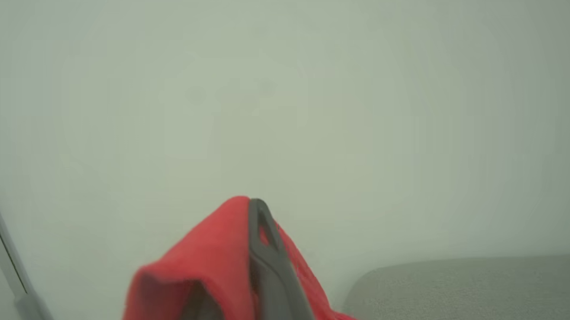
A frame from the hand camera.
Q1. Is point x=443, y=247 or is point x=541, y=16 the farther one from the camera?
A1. point x=443, y=247

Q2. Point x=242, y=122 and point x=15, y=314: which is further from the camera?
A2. point x=15, y=314

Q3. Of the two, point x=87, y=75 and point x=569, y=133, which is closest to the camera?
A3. point x=569, y=133

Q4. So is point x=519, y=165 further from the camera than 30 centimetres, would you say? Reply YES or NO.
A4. YES

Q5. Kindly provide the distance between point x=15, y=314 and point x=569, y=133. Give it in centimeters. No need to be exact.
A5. roughly 125 centimetres

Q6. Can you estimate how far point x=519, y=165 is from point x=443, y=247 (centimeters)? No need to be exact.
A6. roughly 17 centimetres

